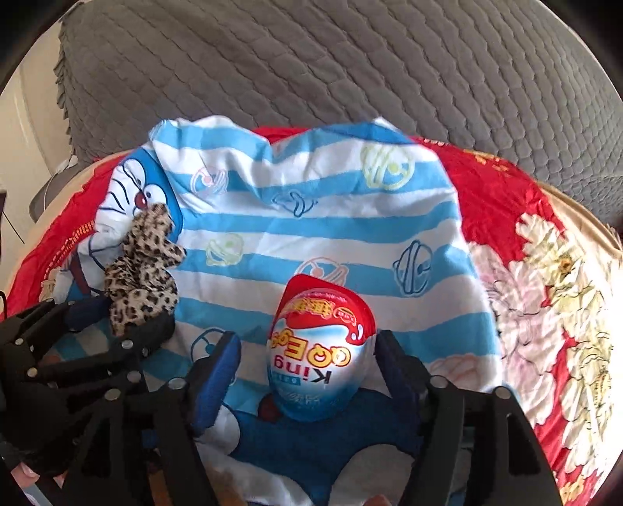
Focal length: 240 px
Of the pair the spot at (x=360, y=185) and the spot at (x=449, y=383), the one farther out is the spot at (x=360, y=185).
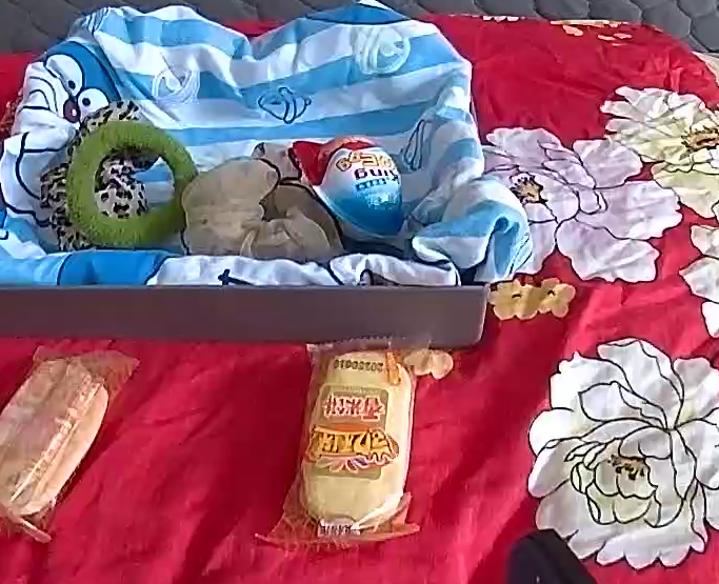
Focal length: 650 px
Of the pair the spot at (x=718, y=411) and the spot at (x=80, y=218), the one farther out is the spot at (x=80, y=218).
